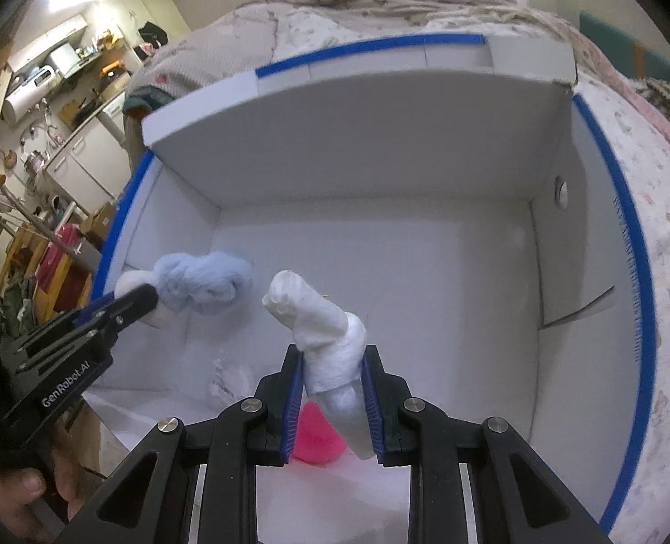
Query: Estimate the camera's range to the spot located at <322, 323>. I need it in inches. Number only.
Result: 4.0
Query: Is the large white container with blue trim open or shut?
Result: Open
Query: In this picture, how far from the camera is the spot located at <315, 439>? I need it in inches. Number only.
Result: 6.0
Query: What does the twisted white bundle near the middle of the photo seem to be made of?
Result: It seems to be made of soft fabric.
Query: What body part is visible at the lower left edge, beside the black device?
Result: Hand
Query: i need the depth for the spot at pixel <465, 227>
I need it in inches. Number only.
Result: 8.0
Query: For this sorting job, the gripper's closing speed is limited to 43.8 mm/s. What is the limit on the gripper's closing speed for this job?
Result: 43.8 mm/s
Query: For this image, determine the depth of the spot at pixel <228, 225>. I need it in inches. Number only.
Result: 11.4
